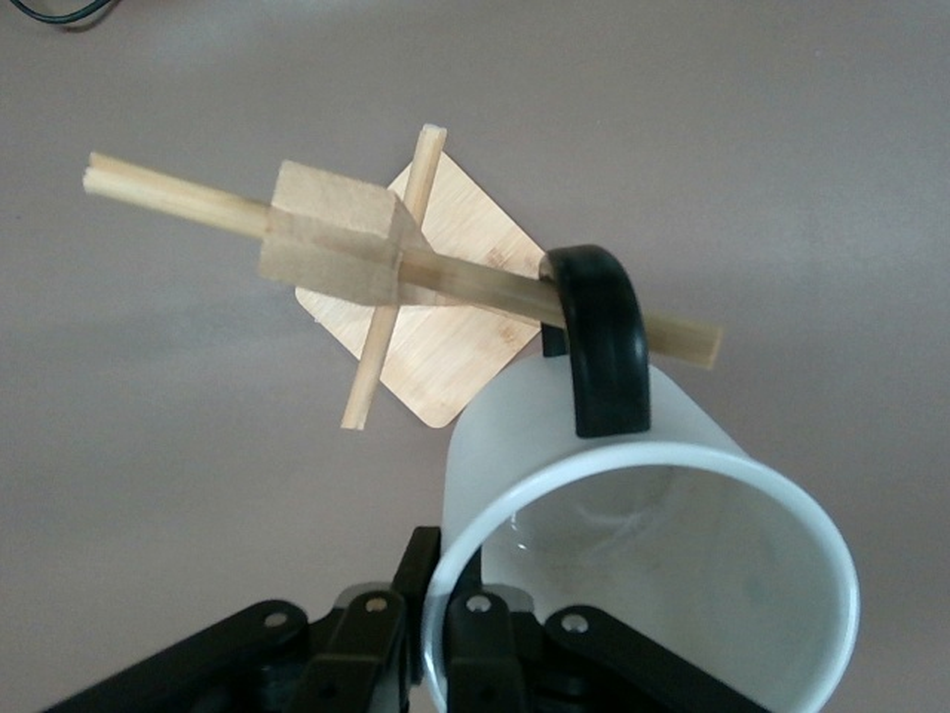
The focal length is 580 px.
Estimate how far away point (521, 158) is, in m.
0.451
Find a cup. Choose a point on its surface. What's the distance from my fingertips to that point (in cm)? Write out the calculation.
Where the fingertips would meet: at (443, 580), depth: about 16.4 cm
Cup: at (658, 526), depth: about 19.3 cm
Ahead = object depth - fingertip depth = 19.3 - 16.4 = 2.9 cm
Right of the fingertips: about 7.0 cm
Down from the fingertips: about -0.7 cm
Straight-line distance = sqrt(ahead^2 + right^2 + down^2) = sqrt(2.9^2 + 7.0^2 + (-0.7)^2) = 7.6 cm
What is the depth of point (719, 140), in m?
0.451
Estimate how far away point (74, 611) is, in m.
0.479
